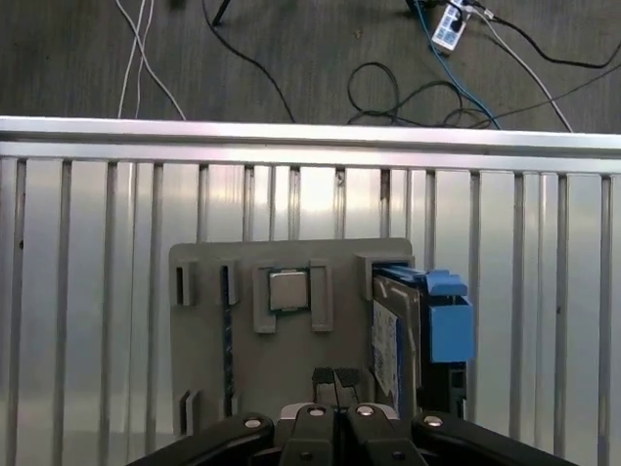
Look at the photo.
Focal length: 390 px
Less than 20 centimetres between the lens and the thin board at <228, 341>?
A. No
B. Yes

A

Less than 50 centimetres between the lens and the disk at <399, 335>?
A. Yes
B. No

A

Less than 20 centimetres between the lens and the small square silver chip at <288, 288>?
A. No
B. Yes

A

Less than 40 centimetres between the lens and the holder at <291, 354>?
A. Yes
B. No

A

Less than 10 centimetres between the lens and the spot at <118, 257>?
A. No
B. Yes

A

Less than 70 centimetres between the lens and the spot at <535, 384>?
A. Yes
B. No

A

